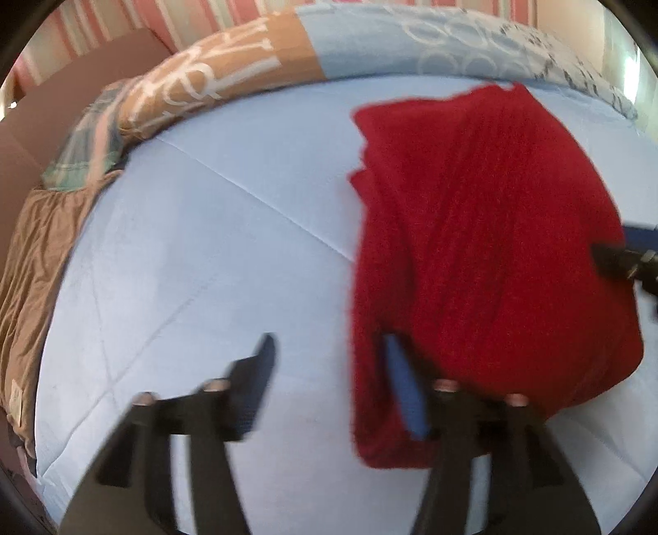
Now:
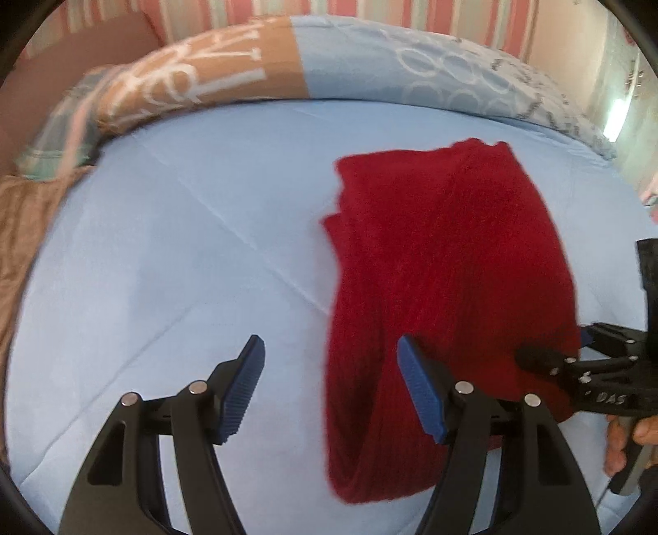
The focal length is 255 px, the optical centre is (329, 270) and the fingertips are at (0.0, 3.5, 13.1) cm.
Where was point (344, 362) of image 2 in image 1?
[372, 315]
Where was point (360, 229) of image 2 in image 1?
[382, 174]
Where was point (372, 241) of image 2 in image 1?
[394, 183]
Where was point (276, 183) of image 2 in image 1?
[301, 151]
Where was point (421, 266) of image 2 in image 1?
[446, 201]
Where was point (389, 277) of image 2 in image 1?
[415, 218]
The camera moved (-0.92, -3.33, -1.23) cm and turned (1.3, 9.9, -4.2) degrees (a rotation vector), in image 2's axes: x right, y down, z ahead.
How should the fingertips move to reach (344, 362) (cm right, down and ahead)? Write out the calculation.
Same point in image 1: (372, 315)
Lens distortion: too large to triangulate
Estimated depth ≈ 15.0 cm
Right of the camera ≈ 1.0 cm
Down from the camera ≈ 5.7 cm
From the fingertips = (right, down, depth) - fingertips = (1.0, 5.7, 15.0) - (0.0, 3.5, 13.1) = (1.0, 2.2, 1.9) cm
Would the fingertips close on that exact spot? no
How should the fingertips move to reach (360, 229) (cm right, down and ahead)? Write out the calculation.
Same point in image 1: (382, 174)
Lens distortion: too large to triangulate
Estimated depth ≈ 17.8 cm
Right of the camera = (x - centre x) · depth / focal length = (360 - 329) · 17.8 / 255 = 2.2 cm
Down from the camera = (y - centre y) · depth / focal length = (229 - 270) · 17.8 / 255 = -2.9 cm
From the fingertips = (right, down, depth) - fingertips = (2.2, -2.9, 17.8) - (0.0, 3.5, 13.1) = (2.2, -6.4, 4.7) cm
Would the fingertips close on that exact spot? no
